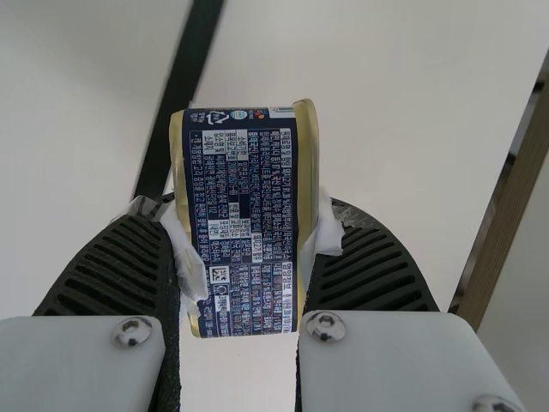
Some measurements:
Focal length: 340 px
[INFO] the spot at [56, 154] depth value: 20 centimeters
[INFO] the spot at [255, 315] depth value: 12 centimeters
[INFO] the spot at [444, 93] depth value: 29 centimeters
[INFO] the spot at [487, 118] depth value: 32 centimeters
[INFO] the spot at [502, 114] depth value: 33 centimeters
